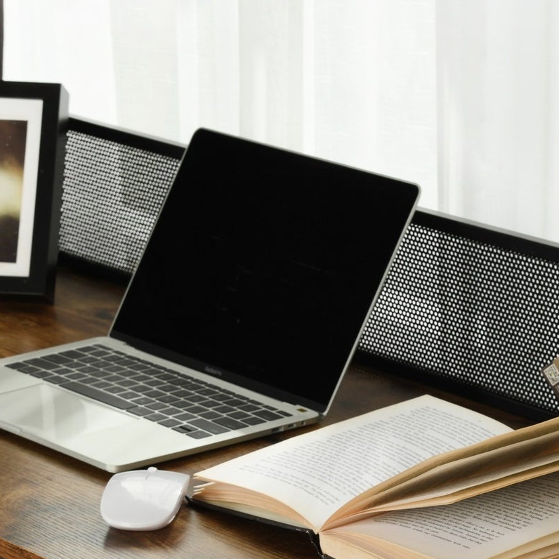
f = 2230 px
Who is nearer to the camera, the laptop keyboard or the open book seen at (453, 497)?
the open book
Who is nearer to the camera, the white computer mouse or the laptop seen at (210, 316)?
the white computer mouse
What's the straight distance from the laptop keyboard seen at (149, 390) over to the white computer mouse seen at (143, 498)?
0.24 m
What's your best estimate of how long the laptop seen at (210, 316) is?
0.34 m
Measure the laptop seen at (210, 316) to the open book seen at (453, 497), straight line.
0.42 m
